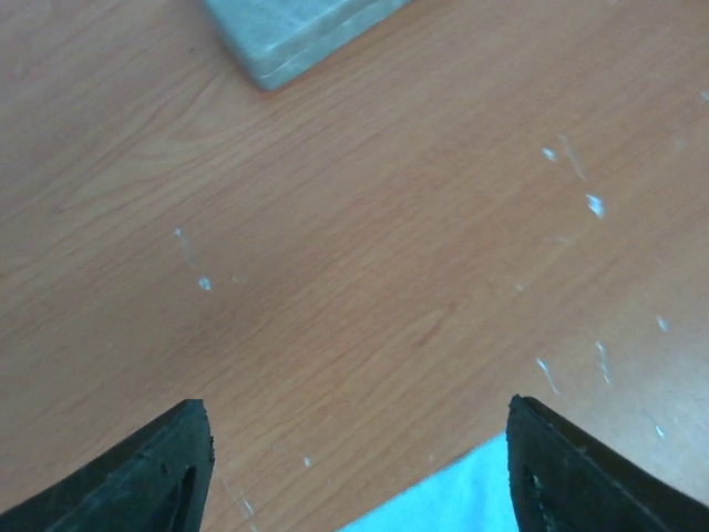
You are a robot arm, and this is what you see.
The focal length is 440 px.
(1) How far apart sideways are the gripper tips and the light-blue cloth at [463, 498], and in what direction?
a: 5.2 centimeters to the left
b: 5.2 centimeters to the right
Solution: b
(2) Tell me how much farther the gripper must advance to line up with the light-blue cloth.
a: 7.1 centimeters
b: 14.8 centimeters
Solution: a
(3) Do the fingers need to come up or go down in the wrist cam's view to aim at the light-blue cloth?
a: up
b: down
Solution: b
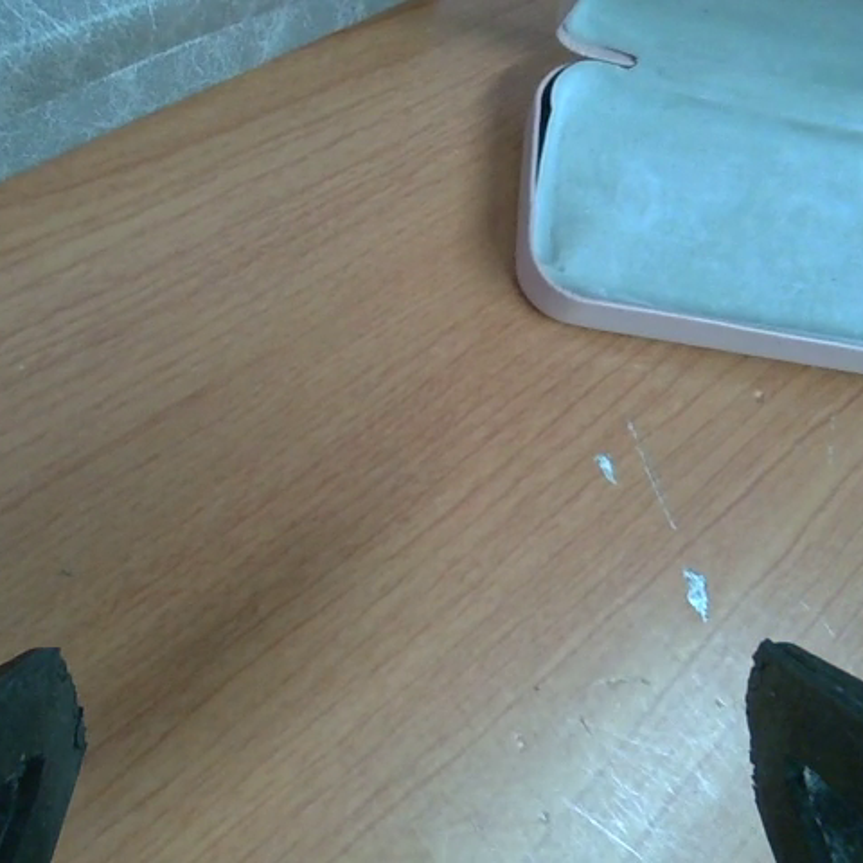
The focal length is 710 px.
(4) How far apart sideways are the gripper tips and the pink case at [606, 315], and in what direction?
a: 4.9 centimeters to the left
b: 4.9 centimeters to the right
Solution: b
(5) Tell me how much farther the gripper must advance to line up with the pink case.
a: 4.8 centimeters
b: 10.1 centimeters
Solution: b
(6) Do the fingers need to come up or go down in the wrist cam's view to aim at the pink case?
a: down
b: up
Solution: b
